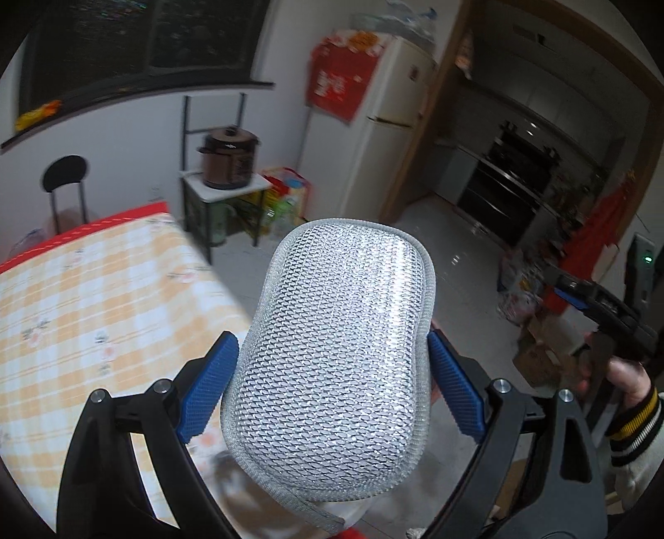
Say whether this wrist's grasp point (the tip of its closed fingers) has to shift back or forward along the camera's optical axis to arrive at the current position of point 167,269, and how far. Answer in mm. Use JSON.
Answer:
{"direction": "forward", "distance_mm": 209}

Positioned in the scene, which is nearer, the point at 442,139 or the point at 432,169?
the point at 442,139

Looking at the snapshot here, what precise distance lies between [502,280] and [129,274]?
2393 millimetres

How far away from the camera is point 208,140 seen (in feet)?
3.156

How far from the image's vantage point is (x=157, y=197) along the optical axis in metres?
1.172

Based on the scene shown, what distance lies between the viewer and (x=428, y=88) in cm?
125.2

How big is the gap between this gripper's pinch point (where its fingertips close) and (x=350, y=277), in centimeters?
3.0

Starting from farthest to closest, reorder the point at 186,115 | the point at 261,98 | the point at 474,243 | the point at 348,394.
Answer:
the point at 474,243
the point at 261,98
the point at 186,115
the point at 348,394

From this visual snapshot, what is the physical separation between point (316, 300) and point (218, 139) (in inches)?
44.16

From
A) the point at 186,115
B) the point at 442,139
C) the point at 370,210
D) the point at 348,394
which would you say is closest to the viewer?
the point at 348,394

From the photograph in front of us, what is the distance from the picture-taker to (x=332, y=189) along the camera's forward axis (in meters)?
1.548

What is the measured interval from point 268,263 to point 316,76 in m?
1.194

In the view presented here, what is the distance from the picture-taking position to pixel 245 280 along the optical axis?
1.313 metres

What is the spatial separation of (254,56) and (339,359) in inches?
66.87

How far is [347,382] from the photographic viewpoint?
0.319 feet

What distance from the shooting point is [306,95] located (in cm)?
143.8

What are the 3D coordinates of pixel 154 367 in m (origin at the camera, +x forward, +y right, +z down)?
(0.238, -0.218, 0.124)

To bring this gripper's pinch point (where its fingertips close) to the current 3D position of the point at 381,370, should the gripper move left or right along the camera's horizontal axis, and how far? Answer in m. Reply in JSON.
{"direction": "right", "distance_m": 0.021}

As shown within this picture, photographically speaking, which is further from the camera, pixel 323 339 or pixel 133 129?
pixel 133 129

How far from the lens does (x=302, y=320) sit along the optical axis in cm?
11.5

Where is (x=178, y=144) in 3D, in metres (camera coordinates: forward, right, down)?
(1.075, -0.822, -0.649)

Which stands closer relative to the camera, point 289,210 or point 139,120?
point 139,120

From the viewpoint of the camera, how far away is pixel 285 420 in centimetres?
8.6

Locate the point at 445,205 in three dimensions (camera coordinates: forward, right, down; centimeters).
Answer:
(289.9, 140.2, -74.4)

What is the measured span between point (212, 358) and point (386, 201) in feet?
6.223

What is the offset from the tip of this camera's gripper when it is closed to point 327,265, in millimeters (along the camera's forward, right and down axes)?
(5, -2, -35)

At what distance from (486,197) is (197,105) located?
2948mm
